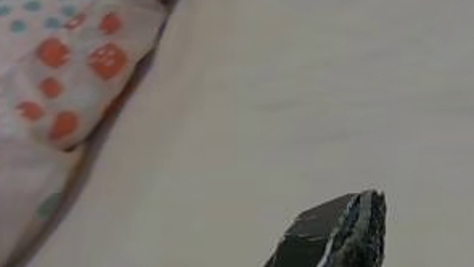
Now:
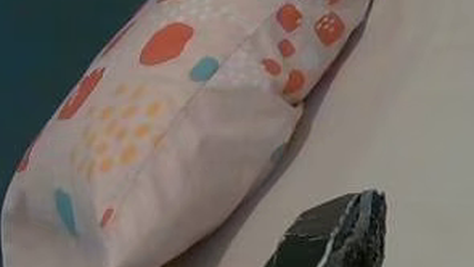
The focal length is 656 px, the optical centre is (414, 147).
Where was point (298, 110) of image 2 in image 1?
[74, 154]
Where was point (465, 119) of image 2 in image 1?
[239, 160]
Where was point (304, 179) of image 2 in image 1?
[76, 234]
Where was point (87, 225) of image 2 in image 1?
out of view
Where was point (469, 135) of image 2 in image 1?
[243, 178]
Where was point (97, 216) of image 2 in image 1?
out of view
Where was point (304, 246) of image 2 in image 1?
on the gripper
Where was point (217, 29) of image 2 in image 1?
out of view
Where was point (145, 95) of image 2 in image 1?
out of view
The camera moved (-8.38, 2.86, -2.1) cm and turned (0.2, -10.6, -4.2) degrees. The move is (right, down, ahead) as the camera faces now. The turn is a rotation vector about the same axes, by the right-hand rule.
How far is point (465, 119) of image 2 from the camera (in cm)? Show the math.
Same point in image 1: (239, 160)
Lens distortion: small
Corrected for the turn = (239, 160) rotated by (-0.2, 10.6, 4.2) degrees = (364, 154)
Shift in x = 364 - 465 = -101 px
Pixels from centre = 364 - 414 = -50 px
Depth = (focal length * move right - pixels from centre * move ahead) / shift = (656 * (-8.38) - (-50) * (-2.1)) / (-101) = (-5497.28 - 105) / (-101) = -5602.28 / (-101) = 55.5 cm
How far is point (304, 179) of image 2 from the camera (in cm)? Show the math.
Same point in image 1: (76, 234)
Lens distortion: small
Corrected for the turn = (76, 234) rotated by (-0.2, 10.6, 4.2) degrees = (213, 211)
Shift in x = 213 - 304 = -91 px
Pixels from centre = 213 - 414 = -201 px
Depth = (focal length * move right - pixels from centre * move ahead) / shift = (656 * (-8.38) - (-201) * (-2.1)) / (-91) = (-5497.28 - 422.1) / (-91) = -5919.38 / (-91) = 65.0 cm
